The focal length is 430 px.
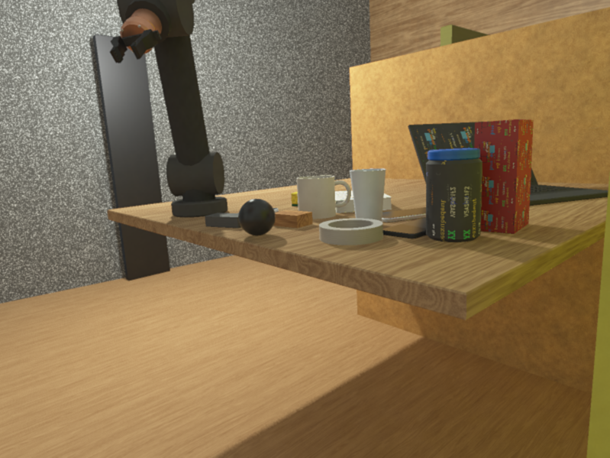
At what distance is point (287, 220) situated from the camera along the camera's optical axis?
2.747 ft

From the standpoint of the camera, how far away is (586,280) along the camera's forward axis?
1331mm

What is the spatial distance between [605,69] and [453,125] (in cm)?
44.8

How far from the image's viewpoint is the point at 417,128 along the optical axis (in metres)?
1.196

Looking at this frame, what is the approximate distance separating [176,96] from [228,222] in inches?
12.89

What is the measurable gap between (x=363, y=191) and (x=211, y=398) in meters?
1.038

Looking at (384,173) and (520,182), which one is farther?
(384,173)

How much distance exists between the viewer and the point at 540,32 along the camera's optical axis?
131.3 centimetres

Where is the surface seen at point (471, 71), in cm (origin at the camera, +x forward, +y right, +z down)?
(149.4, 58.3, -55.1)

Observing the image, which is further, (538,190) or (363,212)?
(538,190)

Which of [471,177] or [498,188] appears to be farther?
[498,188]

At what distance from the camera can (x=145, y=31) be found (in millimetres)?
749

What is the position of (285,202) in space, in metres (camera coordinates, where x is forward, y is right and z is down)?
(1.227, -0.055, -0.077)

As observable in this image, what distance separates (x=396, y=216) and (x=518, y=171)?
0.248m

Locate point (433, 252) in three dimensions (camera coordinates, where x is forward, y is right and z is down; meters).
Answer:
(0.592, 0.178, 0.033)

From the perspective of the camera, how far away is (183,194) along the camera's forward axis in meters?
1.063

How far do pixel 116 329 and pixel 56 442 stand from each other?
2.781ft

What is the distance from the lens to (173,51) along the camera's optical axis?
920 mm

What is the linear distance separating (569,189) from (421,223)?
576 mm

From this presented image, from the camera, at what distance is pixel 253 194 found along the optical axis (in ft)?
4.867

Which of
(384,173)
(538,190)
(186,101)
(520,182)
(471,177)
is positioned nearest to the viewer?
(471,177)

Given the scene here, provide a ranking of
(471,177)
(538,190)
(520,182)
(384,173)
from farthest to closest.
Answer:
(538,190) → (384,173) → (520,182) → (471,177)

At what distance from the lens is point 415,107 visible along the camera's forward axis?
1681mm
